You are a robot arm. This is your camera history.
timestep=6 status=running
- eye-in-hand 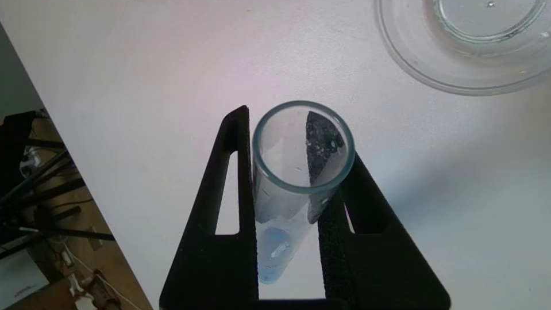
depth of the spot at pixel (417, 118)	22.2 centimeters
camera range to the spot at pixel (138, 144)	36.5 centimeters
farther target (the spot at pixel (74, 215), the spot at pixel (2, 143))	The spot at pixel (74, 215)
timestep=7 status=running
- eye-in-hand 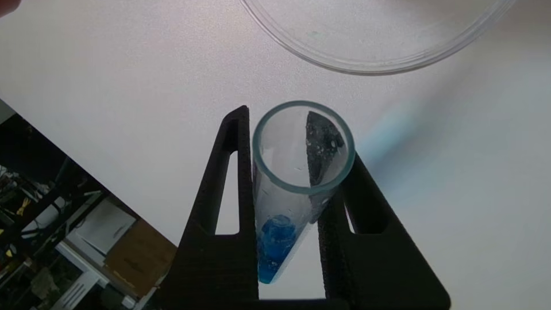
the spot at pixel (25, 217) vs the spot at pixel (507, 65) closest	The spot at pixel (507, 65)
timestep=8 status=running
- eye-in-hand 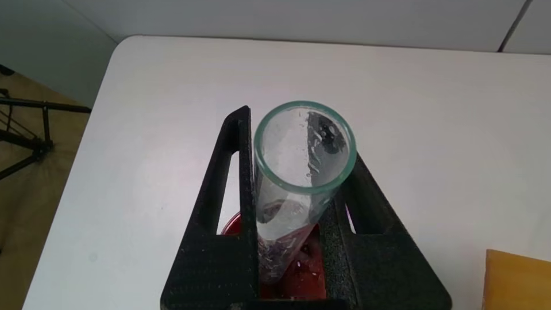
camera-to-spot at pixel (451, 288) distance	28.0 centimeters
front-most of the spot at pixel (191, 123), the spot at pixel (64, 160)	The spot at pixel (191, 123)
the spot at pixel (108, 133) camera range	39.6 centimeters
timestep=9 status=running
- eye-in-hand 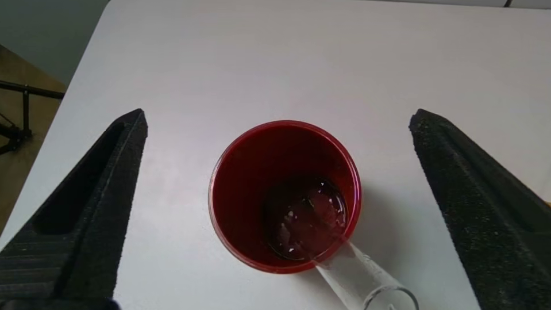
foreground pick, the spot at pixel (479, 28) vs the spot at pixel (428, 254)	The spot at pixel (428, 254)
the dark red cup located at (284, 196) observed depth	29.2 centimeters
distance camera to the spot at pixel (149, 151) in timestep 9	33.3 centimeters
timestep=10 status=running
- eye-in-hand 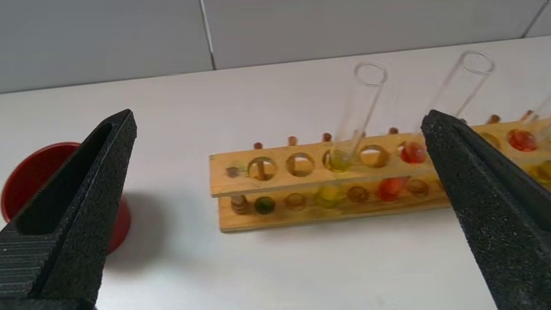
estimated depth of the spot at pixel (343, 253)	35.2 centimeters
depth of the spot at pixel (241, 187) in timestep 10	28.6 centimeters
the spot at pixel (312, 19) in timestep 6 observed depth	23.7 centimeters
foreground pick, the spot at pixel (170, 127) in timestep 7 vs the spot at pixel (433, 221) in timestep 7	The spot at pixel (433, 221) in timestep 7
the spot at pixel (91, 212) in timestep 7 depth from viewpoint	271.5 centimeters
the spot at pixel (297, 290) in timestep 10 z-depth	33.3 centimeters
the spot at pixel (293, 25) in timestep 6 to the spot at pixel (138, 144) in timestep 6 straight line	20.7 centimeters
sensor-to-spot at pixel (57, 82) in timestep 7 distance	33.2 centimeters
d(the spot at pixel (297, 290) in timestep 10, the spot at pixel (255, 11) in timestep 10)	29.1 centimeters
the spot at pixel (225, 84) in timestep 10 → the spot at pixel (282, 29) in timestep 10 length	9.8 centimeters
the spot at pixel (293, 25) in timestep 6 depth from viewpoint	24.5 centimeters
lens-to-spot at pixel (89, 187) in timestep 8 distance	38.4 centimeters
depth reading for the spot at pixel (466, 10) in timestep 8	27.0 centimeters
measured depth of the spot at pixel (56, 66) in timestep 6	40.6 centimeters
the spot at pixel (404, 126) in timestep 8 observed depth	31.7 centimeters
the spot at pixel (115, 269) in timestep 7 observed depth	234.2 centimeters
